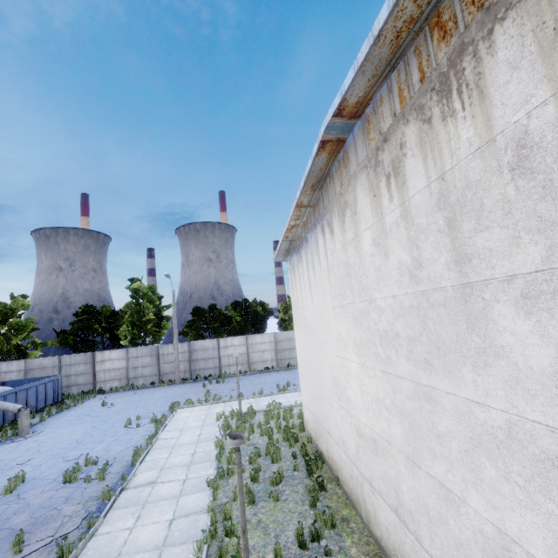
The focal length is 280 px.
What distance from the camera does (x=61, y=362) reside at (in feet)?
85.3

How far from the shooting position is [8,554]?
22.9 feet

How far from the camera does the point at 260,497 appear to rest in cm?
822

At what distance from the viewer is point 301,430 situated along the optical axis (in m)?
12.4

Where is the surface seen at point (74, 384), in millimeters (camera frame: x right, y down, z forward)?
(-19030, 9860, 25969)

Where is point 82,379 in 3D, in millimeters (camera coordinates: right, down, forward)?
(-18399, 9424, 26109)

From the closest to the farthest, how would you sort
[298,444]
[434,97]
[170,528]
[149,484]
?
1. [434,97]
2. [170,528]
3. [149,484]
4. [298,444]

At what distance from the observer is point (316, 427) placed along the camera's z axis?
1055cm

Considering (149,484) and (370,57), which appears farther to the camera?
(149,484)

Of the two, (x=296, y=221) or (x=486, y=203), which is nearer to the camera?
(x=486, y=203)

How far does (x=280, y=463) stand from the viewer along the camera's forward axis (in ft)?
32.9

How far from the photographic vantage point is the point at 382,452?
18.3 ft

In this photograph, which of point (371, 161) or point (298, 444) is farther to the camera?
point (298, 444)

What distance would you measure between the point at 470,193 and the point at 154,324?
99.7 ft

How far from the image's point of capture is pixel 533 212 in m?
2.48

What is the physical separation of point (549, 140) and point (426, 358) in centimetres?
288

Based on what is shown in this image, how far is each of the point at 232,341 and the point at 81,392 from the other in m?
14.4

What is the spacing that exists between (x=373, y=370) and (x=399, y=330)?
142cm

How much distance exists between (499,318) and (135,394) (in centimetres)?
2700

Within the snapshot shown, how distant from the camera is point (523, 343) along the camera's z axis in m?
2.66

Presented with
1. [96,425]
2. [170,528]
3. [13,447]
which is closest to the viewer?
[170,528]

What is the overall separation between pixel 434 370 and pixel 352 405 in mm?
3537

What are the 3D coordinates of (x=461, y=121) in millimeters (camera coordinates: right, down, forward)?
(2061, -1776, 3148)
